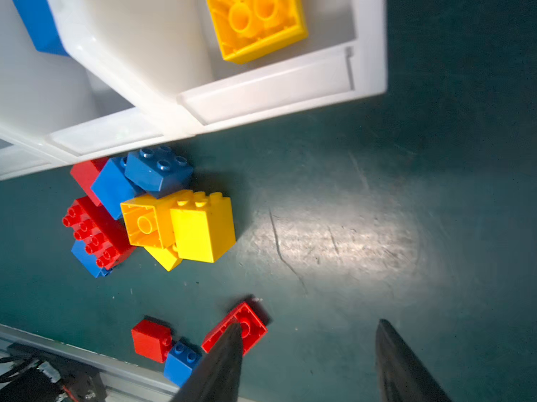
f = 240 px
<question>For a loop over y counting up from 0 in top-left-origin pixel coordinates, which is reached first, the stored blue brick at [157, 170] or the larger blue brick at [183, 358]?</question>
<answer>The stored blue brick.</answer>
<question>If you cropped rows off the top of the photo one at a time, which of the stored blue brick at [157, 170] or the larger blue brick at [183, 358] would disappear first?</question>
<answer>The stored blue brick.</answer>
